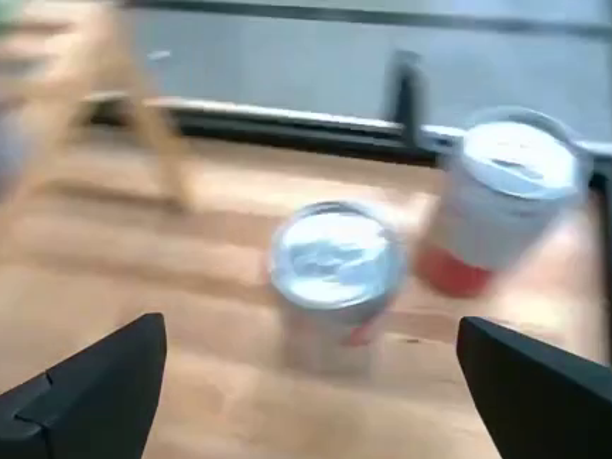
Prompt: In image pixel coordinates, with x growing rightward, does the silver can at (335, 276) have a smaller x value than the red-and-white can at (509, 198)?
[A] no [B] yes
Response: B

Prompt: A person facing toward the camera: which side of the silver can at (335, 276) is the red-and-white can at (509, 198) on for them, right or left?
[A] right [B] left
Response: B

